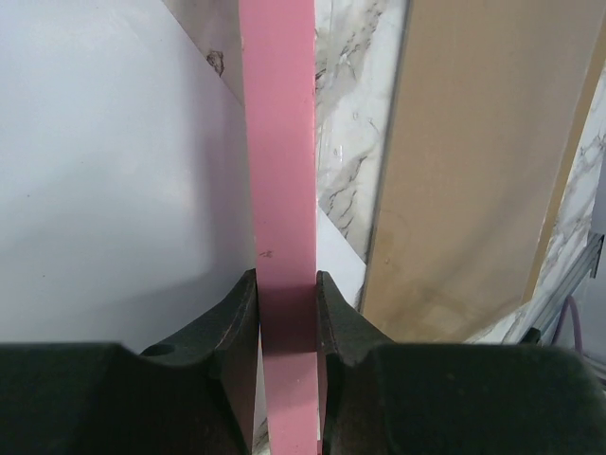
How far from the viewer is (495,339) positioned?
0.396m

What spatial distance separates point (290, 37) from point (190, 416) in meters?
0.091

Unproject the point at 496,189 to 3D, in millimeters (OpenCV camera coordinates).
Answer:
(144, -32, 278)

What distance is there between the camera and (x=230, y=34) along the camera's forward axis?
117mm

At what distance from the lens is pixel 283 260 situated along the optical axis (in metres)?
0.122

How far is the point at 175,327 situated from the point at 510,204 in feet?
0.922

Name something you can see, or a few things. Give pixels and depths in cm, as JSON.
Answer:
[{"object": "white sheet", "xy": [114, 171], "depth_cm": 10.7}]

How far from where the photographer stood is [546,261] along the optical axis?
1.425 feet

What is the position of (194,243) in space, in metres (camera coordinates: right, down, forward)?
(-0.039, 0.004, 0.131)

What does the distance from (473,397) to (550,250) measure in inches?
19.25

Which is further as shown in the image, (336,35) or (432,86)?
(432,86)

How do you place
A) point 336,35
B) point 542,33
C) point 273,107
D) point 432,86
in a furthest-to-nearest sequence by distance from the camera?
point 542,33 → point 432,86 → point 336,35 → point 273,107

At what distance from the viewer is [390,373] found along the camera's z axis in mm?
34

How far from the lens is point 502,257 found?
327 millimetres

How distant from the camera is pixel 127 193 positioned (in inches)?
4.39

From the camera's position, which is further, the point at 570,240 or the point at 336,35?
the point at 570,240

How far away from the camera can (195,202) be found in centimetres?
12.7

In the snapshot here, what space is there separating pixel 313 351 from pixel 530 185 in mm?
280
